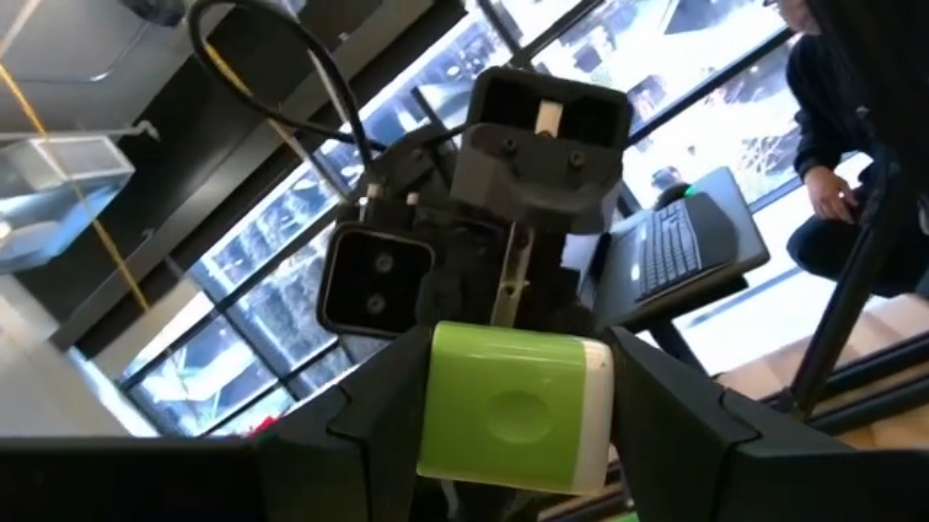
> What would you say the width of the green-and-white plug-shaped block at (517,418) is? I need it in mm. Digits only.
36
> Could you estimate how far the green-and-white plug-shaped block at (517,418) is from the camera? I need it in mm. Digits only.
90
